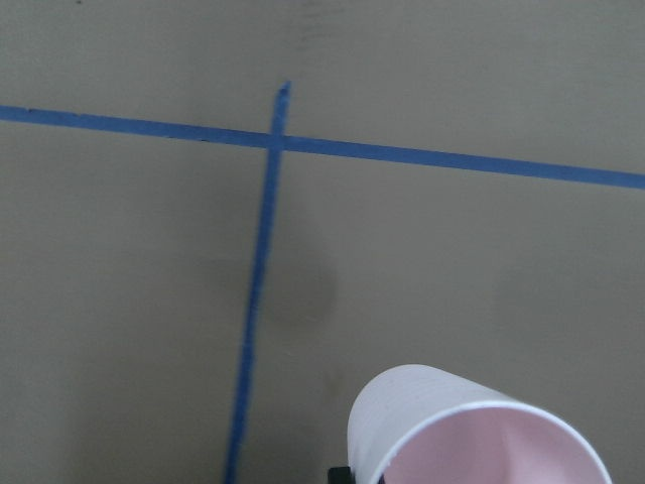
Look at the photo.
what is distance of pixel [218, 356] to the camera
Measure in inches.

roughly 12.2 inches

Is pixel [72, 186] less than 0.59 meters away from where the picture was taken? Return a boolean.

true

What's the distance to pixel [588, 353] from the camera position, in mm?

roughly 315 millimeters

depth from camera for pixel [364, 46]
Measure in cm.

roughly 31.6 centimeters

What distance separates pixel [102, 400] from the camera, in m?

roughly 0.309 meters

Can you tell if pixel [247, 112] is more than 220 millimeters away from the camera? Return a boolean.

true

